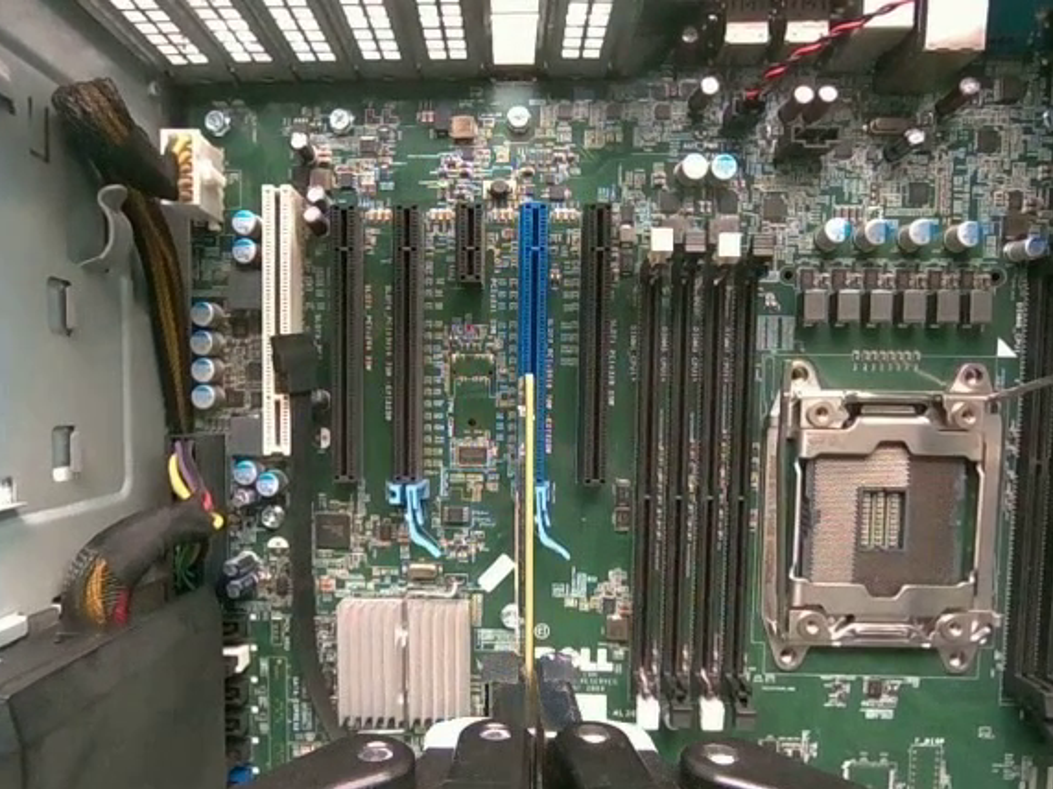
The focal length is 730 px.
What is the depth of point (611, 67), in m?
0.230
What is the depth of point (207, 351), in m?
0.241
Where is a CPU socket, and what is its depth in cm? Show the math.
Position in the image: (880, 480)
Endpoints: (878, 646), (884, 393)
Apparent size = sqrt((884 - 878)^2 + (646 - 393)^2) = 253 px
Real size ≈ 8.4 cm
Depth = focal length * real size / apparent size = 730 * 8.4 / 253 = 24.2 cm
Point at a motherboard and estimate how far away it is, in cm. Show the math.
Position in the image: (672, 432)
Endpoints: (628, 82), (638, 725)
Apparent size = sqrt((638 - 628)^2 + (725 - 82)^2) = 643 px
Real size ≈ 21.3 cm
Depth = focal length * real size / apparent size = 730 * 21.3 / 643 = 24.2 cm
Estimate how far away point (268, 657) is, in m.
0.255
